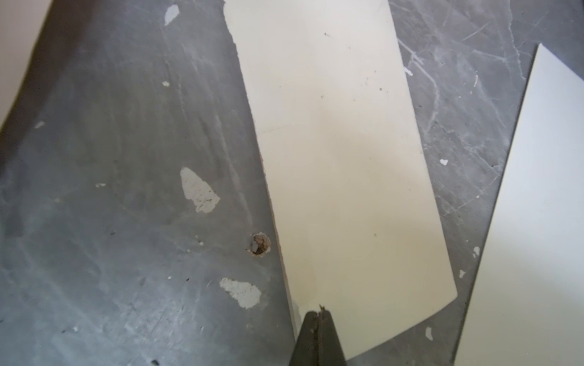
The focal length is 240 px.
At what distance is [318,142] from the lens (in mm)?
126

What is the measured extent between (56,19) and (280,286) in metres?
0.148

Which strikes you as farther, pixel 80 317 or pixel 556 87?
pixel 556 87

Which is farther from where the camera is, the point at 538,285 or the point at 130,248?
the point at 538,285

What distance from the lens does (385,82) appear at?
0.139m

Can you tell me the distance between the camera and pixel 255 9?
0.129 metres

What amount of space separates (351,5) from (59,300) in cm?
19.4

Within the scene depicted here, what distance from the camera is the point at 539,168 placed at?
6.01 inches

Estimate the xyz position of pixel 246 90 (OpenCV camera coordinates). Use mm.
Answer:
(-22, -43, 123)

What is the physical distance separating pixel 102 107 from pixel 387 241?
14.9 centimetres

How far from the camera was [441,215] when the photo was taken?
0.135 m

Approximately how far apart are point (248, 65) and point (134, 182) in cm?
7.4

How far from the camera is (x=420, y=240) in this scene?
130mm

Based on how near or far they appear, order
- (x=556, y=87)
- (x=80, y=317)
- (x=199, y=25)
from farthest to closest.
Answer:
(x=556, y=87), (x=199, y=25), (x=80, y=317)

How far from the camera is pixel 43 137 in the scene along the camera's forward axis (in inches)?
4.26

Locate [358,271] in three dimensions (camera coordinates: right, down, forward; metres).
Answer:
(0.036, 0.043, 0.122)

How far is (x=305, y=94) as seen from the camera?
0.128m

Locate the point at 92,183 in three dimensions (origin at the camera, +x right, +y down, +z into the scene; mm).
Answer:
(-84, 0, 109)

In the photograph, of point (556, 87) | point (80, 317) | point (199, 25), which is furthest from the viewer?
point (556, 87)

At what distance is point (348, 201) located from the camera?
12.5 cm

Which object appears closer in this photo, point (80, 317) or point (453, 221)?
point (80, 317)

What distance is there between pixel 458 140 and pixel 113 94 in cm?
18.8

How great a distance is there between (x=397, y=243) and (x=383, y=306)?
32mm
